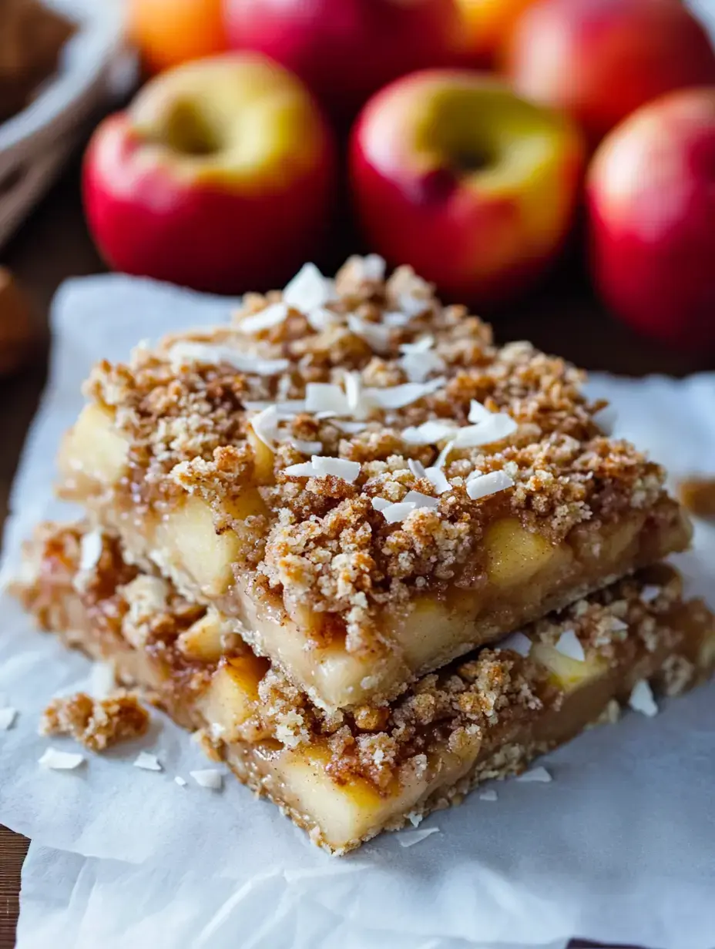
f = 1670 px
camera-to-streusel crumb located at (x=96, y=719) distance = 319 millimetres
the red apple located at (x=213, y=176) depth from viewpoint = 435 millimetres
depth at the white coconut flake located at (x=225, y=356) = 336 millimetres
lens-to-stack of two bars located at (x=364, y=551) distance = 292 millimetres
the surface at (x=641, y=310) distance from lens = 445 millimetres
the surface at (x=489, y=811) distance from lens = 310 millimetres
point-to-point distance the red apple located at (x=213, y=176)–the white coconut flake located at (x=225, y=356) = 113 millimetres
